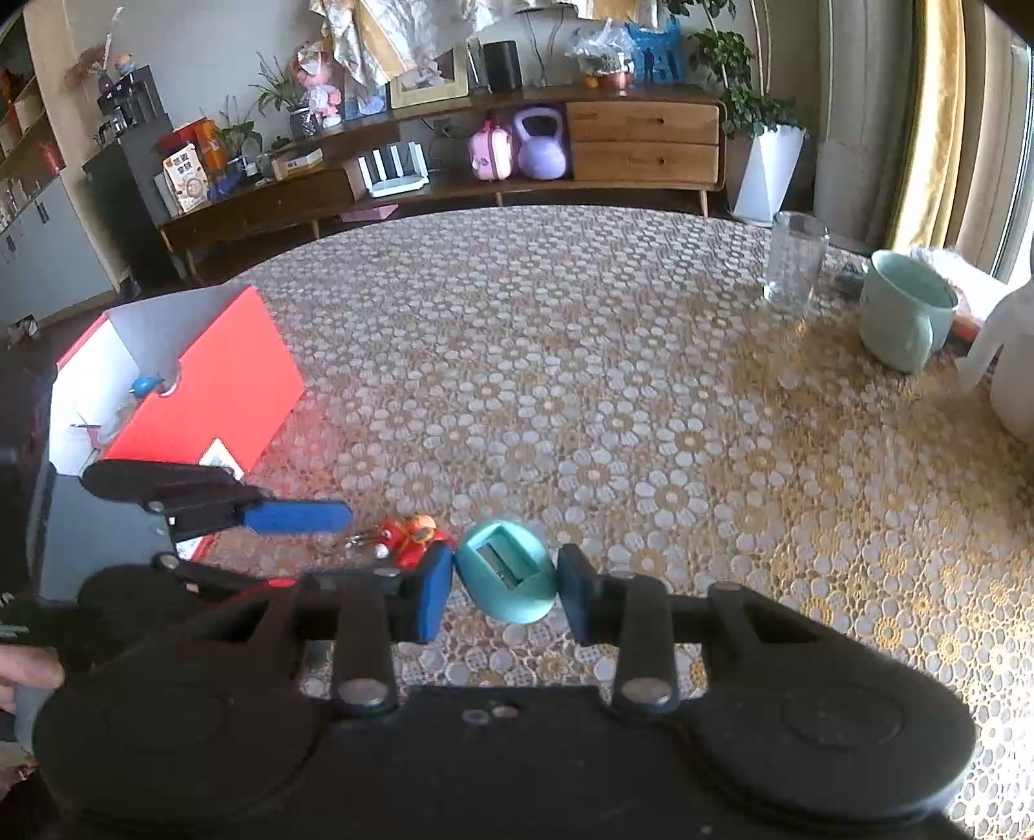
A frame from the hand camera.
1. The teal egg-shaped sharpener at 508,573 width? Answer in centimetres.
around 2.7 cm
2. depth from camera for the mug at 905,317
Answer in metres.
around 0.254 m
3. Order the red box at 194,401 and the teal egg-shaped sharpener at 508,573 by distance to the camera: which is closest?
the teal egg-shaped sharpener
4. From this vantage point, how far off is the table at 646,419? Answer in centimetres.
around 30.5 cm
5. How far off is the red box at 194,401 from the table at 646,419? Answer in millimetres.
around 298 mm
